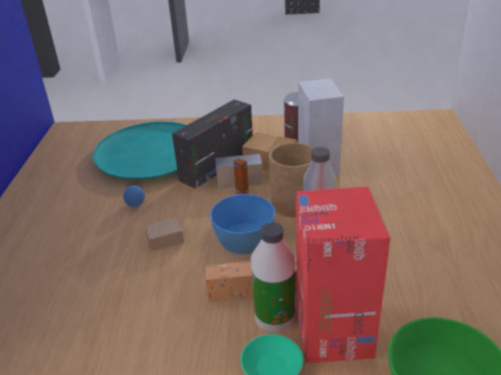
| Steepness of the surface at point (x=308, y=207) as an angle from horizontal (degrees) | 0 |
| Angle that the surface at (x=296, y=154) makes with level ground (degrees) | 90 |
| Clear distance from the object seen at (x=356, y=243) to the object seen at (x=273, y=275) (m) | 0.004 |
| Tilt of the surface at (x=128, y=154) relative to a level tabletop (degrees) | 0 |
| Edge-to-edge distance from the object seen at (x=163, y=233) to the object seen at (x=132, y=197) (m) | 0.088 |
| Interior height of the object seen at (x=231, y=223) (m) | 0.056 |
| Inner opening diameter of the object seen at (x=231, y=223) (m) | 0.110 |
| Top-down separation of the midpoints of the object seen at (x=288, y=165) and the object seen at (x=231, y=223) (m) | 0.138 |
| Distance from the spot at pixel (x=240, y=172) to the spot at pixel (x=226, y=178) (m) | 0.057 |
